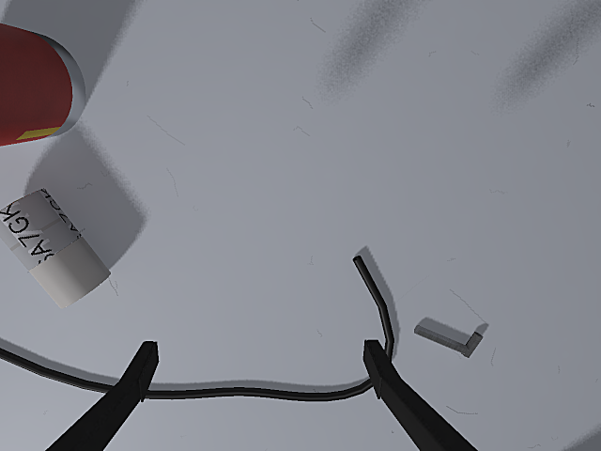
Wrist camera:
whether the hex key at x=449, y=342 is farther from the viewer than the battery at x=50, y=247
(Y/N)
Y

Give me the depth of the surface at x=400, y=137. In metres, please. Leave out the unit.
0.231

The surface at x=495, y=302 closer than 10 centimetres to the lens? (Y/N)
N

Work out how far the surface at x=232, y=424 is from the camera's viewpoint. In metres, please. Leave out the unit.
0.286

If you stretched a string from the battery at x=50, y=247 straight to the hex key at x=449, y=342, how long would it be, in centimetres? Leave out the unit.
24.5

